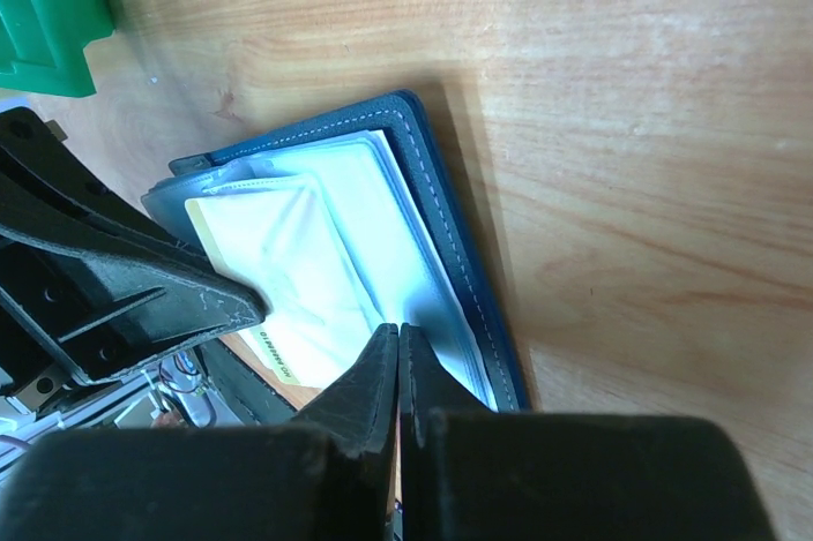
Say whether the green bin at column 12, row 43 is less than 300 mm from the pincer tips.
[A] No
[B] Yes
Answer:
B
